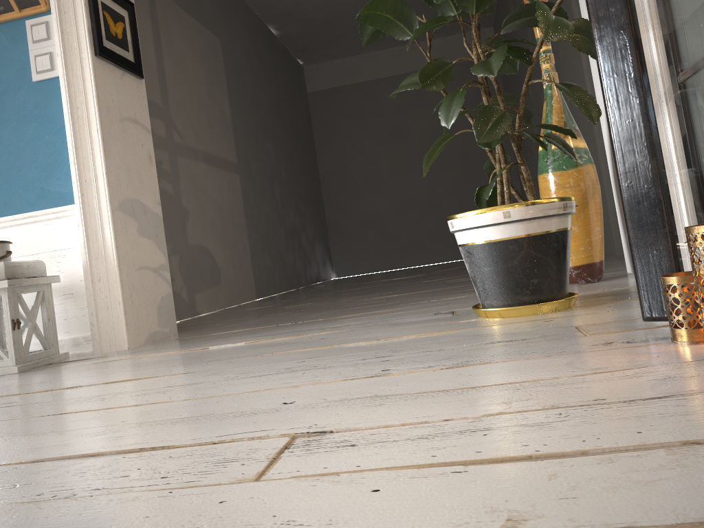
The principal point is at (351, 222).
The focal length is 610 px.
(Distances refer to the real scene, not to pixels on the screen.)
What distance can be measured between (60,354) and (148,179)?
833mm

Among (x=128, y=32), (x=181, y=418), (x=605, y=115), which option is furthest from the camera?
(x=128, y=32)

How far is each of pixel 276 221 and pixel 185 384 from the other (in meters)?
4.77

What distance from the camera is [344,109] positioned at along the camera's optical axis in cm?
842

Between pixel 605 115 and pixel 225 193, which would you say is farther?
pixel 225 193

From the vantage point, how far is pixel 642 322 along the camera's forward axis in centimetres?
124

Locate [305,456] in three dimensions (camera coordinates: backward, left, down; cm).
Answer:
(-69, 5, 27)

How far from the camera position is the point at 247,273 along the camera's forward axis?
504 cm

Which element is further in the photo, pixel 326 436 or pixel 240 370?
pixel 240 370

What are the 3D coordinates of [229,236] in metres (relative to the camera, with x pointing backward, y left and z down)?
(-4.77, 0.96, 0.11)

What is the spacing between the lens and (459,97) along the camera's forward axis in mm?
1649

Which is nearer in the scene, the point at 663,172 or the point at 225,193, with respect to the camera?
the point at 663,172

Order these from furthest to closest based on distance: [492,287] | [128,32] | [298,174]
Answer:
[298,174]
[128,32]
[492,287]

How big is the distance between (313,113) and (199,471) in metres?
8.02

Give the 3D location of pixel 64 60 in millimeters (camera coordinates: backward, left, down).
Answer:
(-2413, 1141, -644)

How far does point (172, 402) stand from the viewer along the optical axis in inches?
44.9

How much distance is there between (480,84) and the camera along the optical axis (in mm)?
1751

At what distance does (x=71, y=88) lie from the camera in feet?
7.93

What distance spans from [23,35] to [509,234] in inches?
84.6

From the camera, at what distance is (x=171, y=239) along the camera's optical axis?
150 inches

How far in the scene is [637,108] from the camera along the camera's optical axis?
1149 mm

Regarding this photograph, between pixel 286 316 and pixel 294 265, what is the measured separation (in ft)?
12.0

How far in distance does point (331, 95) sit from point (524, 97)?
6.96m
